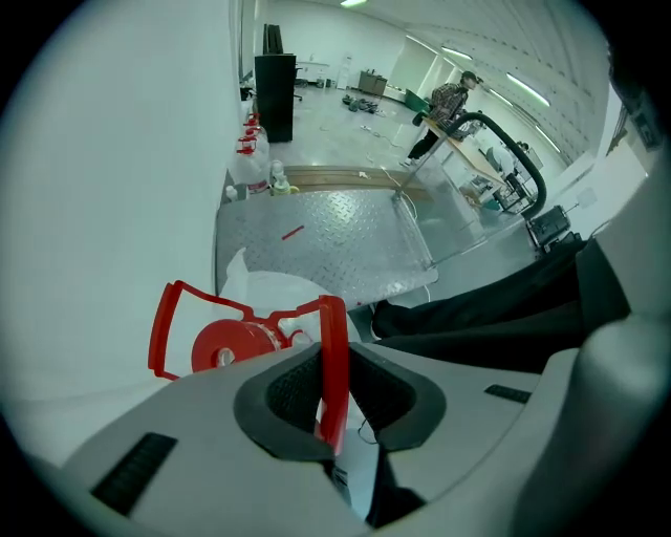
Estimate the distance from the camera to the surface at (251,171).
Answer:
93.5 cm
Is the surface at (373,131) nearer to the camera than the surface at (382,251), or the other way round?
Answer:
The surface at (382,251)
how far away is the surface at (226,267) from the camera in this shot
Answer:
56.1 cm
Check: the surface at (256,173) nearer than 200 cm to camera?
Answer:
Yes
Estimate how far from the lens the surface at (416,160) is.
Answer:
211.1 cm
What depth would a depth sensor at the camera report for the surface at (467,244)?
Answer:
58.0 cm
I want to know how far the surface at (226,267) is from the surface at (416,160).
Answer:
291.4 cm
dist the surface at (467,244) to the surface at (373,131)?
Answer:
289.8 cm
